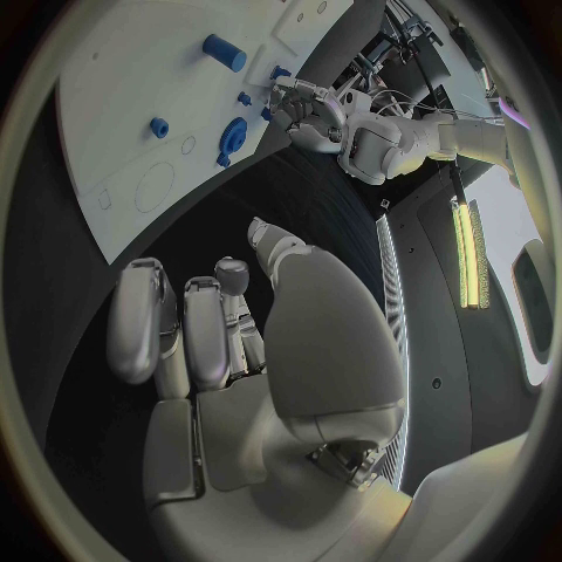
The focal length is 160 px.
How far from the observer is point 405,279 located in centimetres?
143.7

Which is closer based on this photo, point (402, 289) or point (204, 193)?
point (204, 193)

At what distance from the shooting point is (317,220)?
1350 millimetres

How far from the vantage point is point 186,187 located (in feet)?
0.725

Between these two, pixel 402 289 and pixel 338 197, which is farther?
pixel 338 197

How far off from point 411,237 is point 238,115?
7.803ft

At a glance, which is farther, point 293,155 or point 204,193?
point 293,155

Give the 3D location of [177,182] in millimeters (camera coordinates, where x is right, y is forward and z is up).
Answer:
(-148, 189, 118)

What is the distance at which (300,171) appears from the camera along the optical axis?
1.459 m

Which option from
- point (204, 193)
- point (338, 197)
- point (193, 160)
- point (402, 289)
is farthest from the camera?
point (338, 197)

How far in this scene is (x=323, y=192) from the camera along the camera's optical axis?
1.605 meters

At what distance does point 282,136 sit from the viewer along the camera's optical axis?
490 mm

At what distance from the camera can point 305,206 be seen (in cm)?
130.0

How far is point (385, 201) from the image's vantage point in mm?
2275

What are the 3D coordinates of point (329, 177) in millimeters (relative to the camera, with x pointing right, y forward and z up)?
(701, 1856, 1112)

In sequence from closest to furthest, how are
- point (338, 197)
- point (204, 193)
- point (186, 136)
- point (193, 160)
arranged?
point (186, 136) → point (193, 160) → point (204, 193) → point (338, 197)

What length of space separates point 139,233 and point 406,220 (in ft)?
9.268

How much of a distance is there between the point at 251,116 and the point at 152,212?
221 millimetres

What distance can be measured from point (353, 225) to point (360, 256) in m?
0.374

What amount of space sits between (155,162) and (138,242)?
4.73 inches

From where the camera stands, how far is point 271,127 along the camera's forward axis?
1.139 ft

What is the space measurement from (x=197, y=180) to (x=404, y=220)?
8.987 feet

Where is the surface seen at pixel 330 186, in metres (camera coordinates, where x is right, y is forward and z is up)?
(0.676, 1.776, 0.954)
